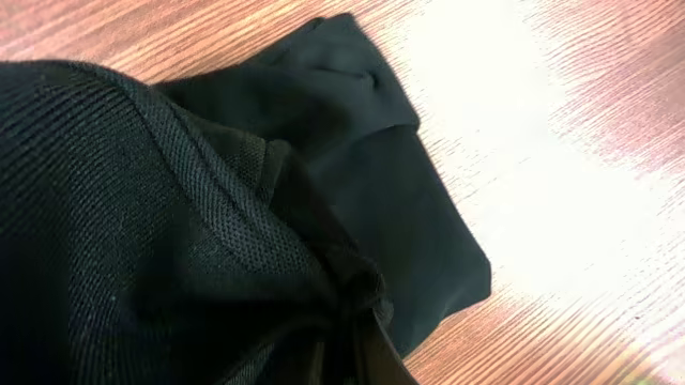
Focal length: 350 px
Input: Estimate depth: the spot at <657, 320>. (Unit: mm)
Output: The depth is 296 millimetres.
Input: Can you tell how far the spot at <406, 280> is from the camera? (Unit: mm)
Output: It's about 202 millimetres away.
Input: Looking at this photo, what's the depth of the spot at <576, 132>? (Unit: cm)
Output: That's 24.6 centimetres.
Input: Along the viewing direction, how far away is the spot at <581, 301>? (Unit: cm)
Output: Its depth is about 27.0 centimetres.
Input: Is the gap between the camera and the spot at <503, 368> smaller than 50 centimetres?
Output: yes
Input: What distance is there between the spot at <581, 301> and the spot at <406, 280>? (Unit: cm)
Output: Somewhere around 16.8 centimetres.
